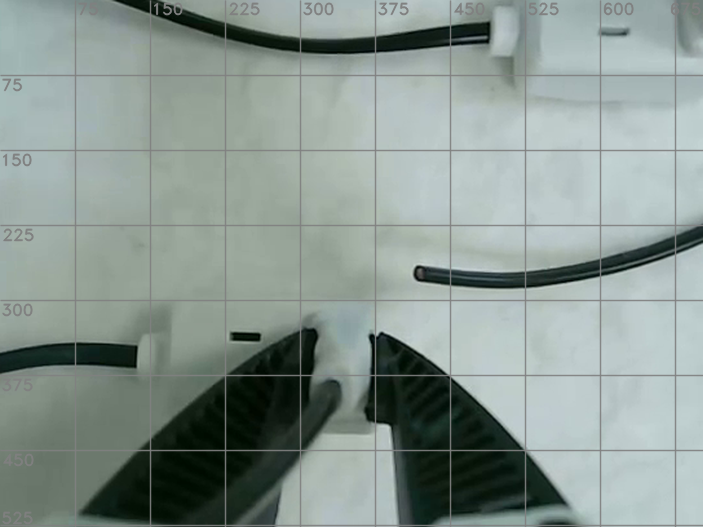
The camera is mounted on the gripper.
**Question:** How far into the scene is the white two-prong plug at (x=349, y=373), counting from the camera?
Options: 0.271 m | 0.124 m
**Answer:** 0.124 m

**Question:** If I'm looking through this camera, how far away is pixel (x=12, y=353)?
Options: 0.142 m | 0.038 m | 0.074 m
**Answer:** 0.142 m

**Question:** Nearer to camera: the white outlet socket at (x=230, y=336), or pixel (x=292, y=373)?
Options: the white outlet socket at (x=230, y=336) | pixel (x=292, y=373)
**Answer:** pixel (x=292, y=373)

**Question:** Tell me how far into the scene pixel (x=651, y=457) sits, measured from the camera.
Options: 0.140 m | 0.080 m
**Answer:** 0.140 m

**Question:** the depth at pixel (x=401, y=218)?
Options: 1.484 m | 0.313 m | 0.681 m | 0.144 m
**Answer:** 0.144 m

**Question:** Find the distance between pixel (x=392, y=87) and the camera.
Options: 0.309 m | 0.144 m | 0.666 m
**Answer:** 0.144 m

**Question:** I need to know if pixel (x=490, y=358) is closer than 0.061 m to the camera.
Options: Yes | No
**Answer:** No

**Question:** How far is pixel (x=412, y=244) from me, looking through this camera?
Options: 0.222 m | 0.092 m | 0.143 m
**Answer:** 0.143 m

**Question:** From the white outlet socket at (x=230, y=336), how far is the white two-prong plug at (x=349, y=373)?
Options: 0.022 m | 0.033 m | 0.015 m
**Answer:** 0.033 m

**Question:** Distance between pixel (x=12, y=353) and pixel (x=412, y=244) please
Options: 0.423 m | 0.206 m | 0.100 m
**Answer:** 0.100 m

